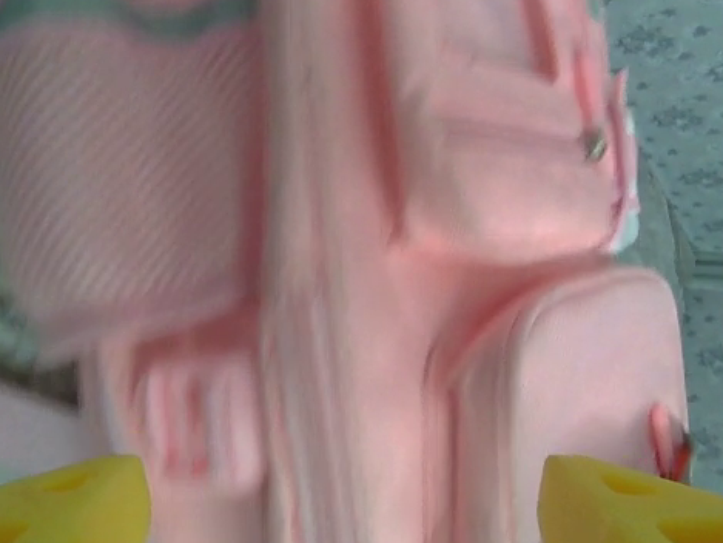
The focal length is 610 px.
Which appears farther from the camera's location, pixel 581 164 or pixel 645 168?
pixel 645 168

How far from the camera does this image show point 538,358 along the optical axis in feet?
0.59

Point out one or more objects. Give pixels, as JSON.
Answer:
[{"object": "mesh side pocket", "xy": [119, 184]}]

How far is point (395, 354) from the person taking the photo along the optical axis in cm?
16.3

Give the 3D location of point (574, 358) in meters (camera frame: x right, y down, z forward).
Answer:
(0.068, 0.028, 0.196)

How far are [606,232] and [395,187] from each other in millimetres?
94

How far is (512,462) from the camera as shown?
0.550 feet

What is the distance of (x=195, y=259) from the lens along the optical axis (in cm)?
15.4

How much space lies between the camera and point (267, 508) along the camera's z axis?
6.06 inches

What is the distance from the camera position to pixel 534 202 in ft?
0.59

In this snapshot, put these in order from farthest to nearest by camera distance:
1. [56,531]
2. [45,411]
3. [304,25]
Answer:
[45,411]
[304,25]
[56,531]

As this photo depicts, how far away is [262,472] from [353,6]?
4.78 inches

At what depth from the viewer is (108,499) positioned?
0.08 meters

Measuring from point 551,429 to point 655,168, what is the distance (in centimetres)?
64.8

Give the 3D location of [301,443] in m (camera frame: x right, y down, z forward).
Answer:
(-0.015, 0.043, 0.150)

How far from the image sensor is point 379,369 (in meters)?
0.16

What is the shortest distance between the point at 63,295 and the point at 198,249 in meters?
0.04

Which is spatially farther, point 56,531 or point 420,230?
point 420,230
